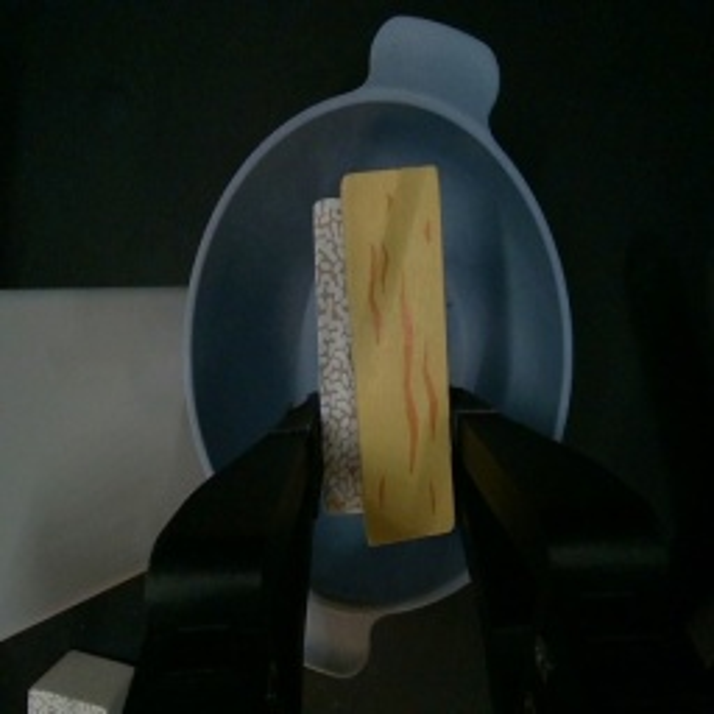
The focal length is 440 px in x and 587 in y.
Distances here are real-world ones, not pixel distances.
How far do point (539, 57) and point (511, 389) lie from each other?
0.335 ft

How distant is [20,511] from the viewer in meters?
0.12

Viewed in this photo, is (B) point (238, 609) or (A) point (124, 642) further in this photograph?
(A) point (124, 642)

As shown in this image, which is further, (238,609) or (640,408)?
(640,408)

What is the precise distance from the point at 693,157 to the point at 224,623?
0.659 ft

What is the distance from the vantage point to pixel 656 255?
17.0 centimetres

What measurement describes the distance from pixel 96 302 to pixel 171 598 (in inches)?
3.87

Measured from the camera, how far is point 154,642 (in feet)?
0.23

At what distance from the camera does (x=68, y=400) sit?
5.09 inches

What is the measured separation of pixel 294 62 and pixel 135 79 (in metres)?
0.07

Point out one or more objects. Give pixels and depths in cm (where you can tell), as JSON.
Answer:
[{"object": "egg sushi", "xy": [389, 361]}, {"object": "pale blue bowl", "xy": [531, 266], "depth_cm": 13.9}]

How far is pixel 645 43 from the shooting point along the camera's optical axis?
0.17 meters

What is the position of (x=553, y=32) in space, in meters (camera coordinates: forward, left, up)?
(0.173, -0.078, 0.097)

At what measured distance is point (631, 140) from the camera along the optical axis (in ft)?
0.56

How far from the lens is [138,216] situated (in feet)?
0.64

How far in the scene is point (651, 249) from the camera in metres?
0.17

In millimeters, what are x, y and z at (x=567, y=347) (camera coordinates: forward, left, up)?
(129, -62, 2)

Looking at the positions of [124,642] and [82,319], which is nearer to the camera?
[82,319]
